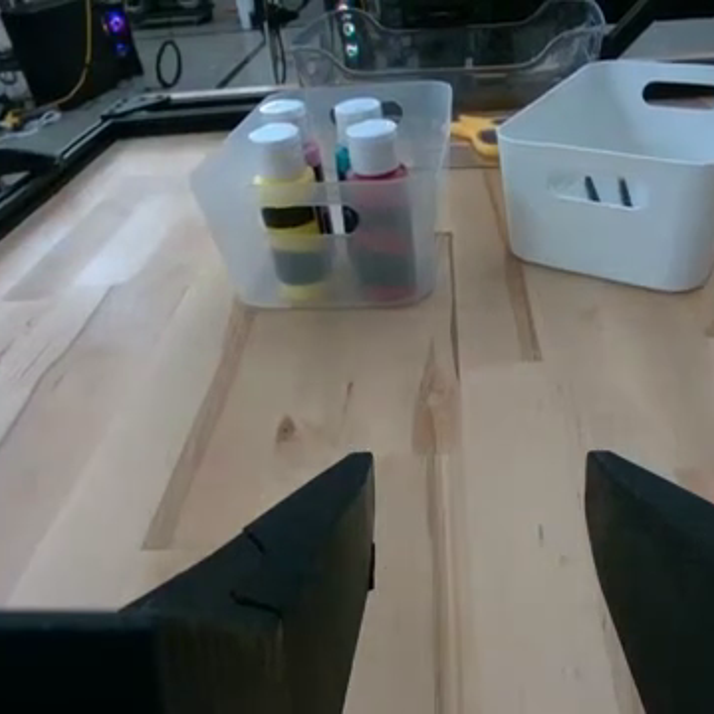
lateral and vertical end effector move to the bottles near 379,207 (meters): 0.035 to the left / 0.016 up
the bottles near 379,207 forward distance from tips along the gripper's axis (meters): 0.256
